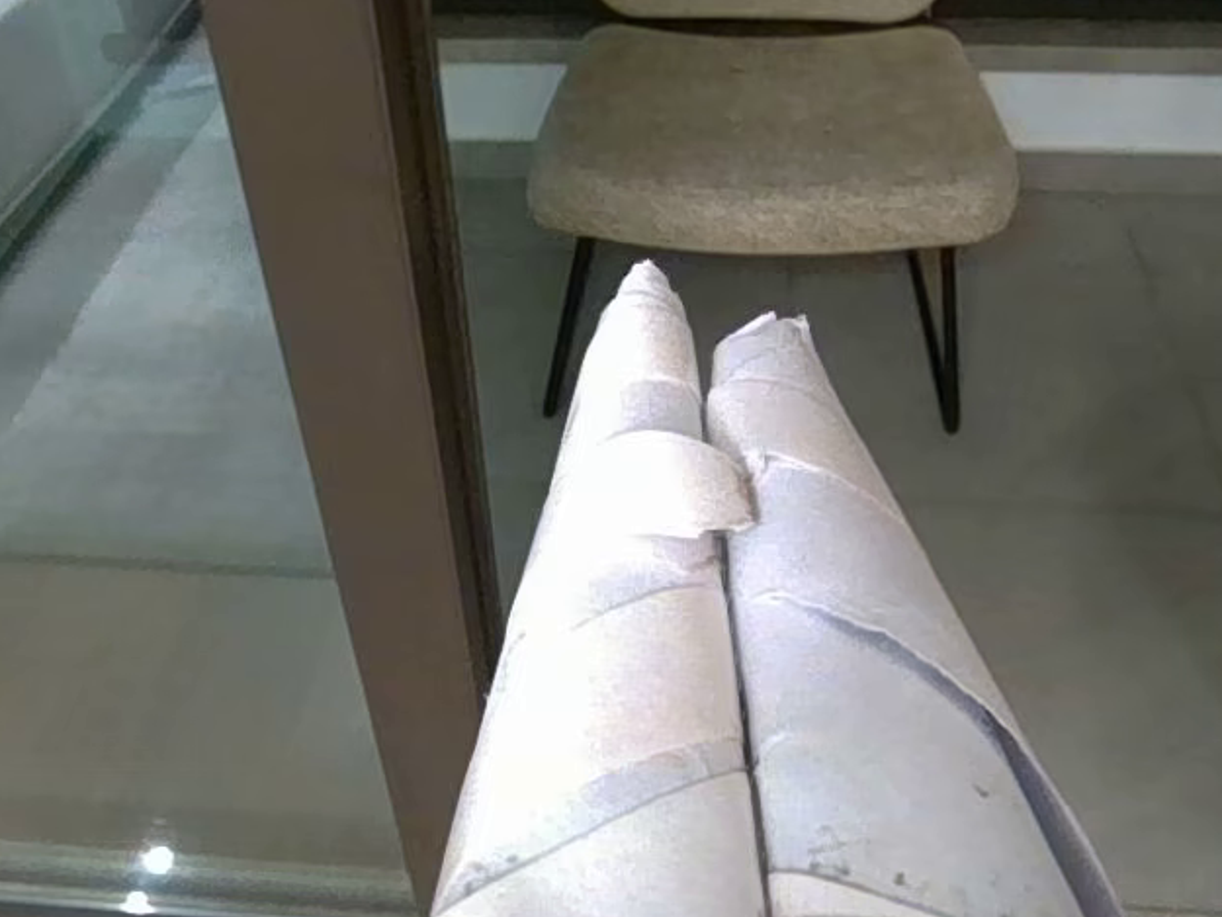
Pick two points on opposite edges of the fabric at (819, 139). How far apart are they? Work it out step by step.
True size: about 58.6 cm
Edges: (538, 138), (1008, 141)
Apparent size = sqrt((1008 - 538)^2 + (141 - 138)^2) = 470 px
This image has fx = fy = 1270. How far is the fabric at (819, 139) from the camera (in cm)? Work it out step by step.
Distance from the camera = focal length * true size / apparent size = 1270 * 58.6 / 470 = 158.3 cm
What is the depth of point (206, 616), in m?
0.88
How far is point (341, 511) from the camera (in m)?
0.76
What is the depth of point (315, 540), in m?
0.81
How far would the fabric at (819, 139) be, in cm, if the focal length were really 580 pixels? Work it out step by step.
Distance from the camera = focal length * true size / apparent size = 580 * 58.6 / 470 = 72.3 cm
